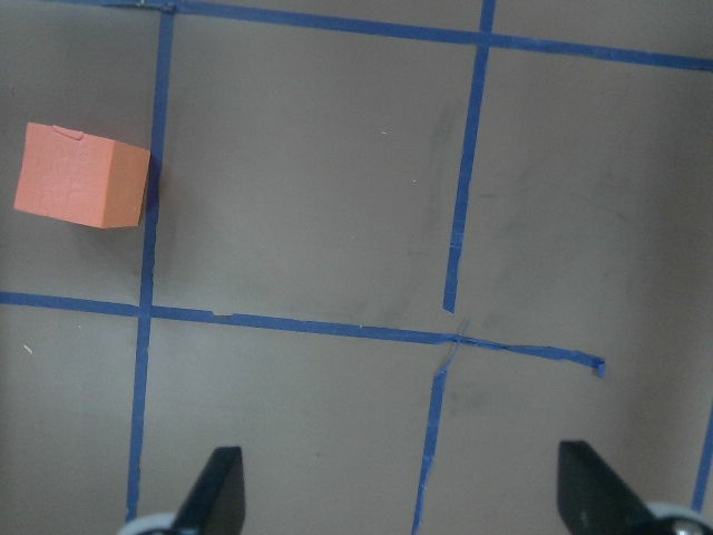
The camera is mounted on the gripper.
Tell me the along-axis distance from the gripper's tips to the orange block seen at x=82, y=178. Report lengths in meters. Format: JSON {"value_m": 0.200}
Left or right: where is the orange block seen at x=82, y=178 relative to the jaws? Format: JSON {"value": "left"}
